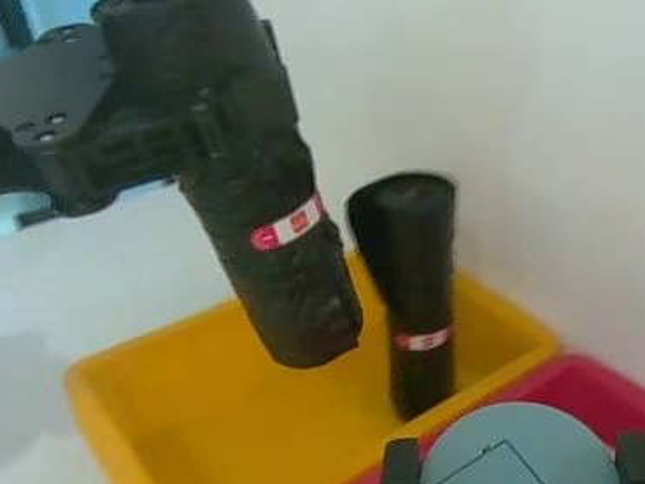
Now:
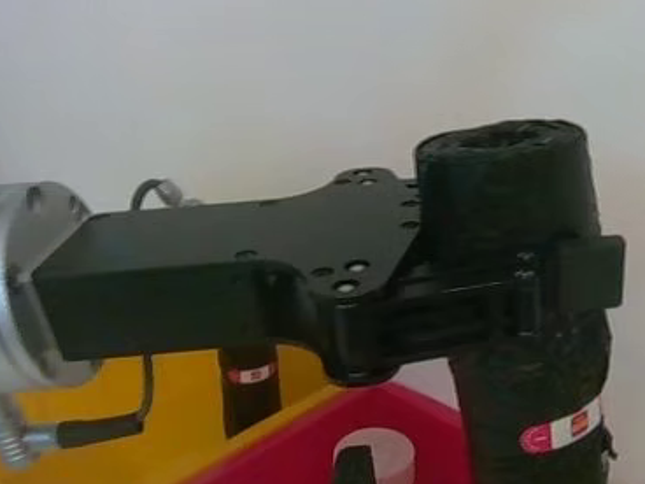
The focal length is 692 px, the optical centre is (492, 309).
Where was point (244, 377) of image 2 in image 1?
[414, 344]
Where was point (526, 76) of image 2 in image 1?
out of view
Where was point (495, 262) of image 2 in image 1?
moved
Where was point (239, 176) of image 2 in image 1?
[416, 88]
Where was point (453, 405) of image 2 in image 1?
out of view
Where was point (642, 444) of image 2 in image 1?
out of view
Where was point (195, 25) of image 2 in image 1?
out of view
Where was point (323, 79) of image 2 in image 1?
out of view
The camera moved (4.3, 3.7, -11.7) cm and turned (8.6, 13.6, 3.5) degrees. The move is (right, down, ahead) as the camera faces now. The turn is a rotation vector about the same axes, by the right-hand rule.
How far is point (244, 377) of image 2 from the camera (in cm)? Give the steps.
Same point in image 1: (414, 344)
Lens distortion: small
Corrected for the turn = (414, 344) rotated by (-8.6, -13.6, -3.5) degrees = (242, 466)
Parallax in y = 466 - 377 = 89 px
Pixels from centre = 466 - 309 = 157 px
Depth = (focal length * move down - pixels from centre * move ahead) / parallax = (692 * 3.7 - 157 * (-11.7)) / 89 = (2560.4 - (-1836.9)) / 89 = 4397.3 / 89 = 49.4 cm
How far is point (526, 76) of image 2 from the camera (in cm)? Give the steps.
Same point in image 1: out of view, so can't triangulate
Estimated depth ~ 38.0 cm
